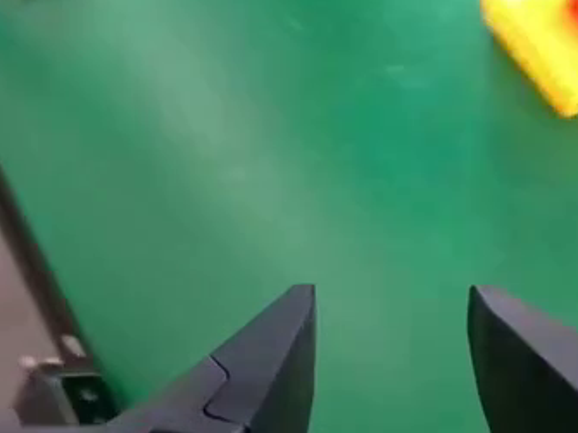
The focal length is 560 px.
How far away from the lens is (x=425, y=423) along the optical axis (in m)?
0.29

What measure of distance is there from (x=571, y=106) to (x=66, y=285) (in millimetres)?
328

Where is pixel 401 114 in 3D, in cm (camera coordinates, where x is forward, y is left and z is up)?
(35.6, -7.3, 6.5)

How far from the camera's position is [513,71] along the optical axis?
1.137ft

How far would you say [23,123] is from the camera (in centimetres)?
42.7

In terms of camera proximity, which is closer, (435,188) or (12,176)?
(435,188)

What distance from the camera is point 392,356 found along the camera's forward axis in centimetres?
31.1

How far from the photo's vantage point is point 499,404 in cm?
8.9

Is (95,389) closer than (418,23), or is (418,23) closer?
(95,389)

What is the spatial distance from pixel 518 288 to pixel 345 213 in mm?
111

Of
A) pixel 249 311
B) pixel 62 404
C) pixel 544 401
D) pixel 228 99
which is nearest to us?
pixel 544 401

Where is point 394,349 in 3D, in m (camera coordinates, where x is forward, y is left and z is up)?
(0.312, -0.060, -0.075)

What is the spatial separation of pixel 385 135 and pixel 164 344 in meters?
0.19

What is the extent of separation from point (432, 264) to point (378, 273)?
32mm

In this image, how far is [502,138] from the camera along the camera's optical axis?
0.33 meters

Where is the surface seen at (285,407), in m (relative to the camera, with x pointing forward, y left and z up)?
(0.074, 0.000, -0.025)

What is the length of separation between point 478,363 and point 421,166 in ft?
0.83

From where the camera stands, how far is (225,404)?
64 mm

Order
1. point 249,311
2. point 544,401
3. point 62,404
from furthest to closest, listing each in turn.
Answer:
point 249,311, point 62,404, point 544,401

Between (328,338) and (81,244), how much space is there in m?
0.18

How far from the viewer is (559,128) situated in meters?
0.33

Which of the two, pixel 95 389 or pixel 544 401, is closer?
pixel 544 401

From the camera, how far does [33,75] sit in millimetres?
439
